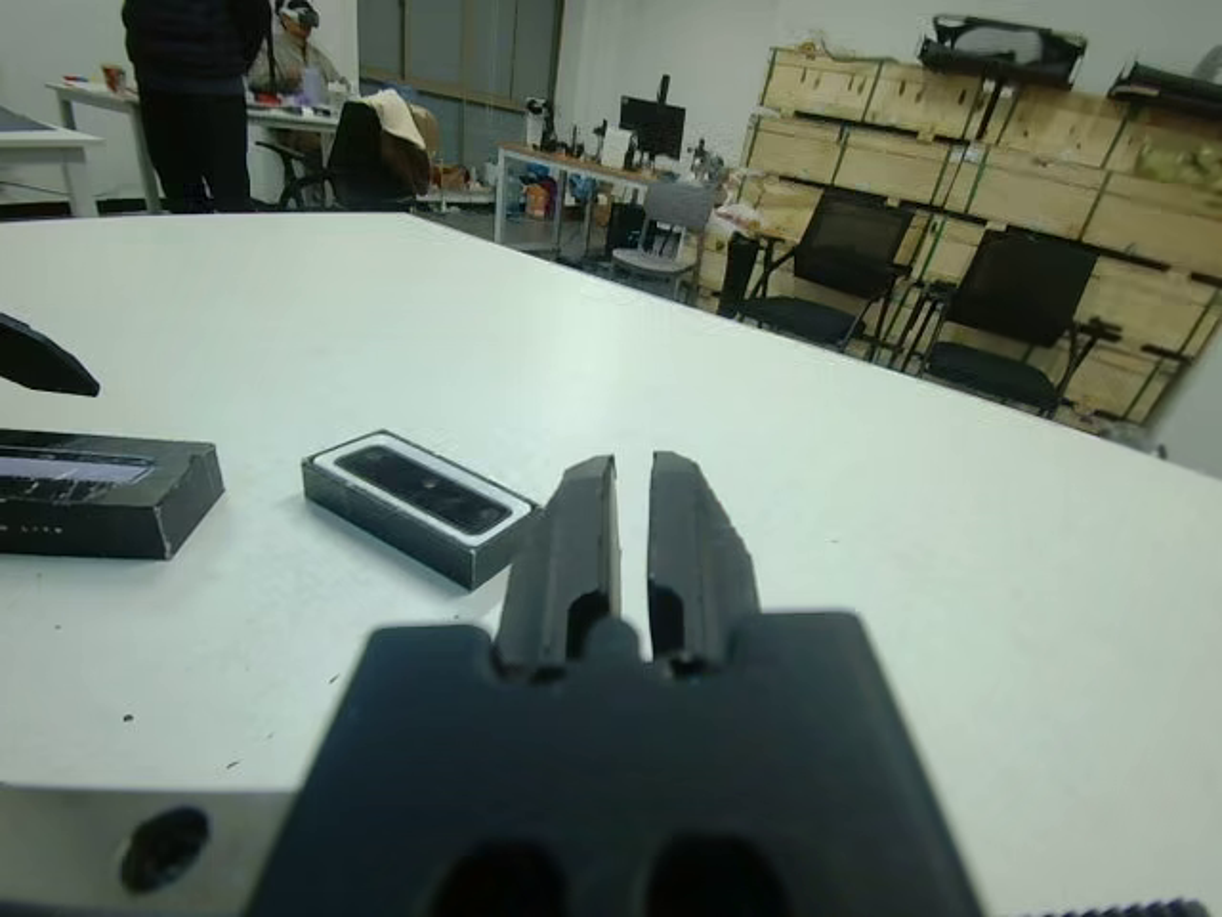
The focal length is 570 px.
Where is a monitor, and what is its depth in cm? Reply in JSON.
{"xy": [655, 123], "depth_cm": 371.9}
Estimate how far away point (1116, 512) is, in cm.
44.0
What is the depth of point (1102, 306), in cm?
222.5
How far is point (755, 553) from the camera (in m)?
0.308
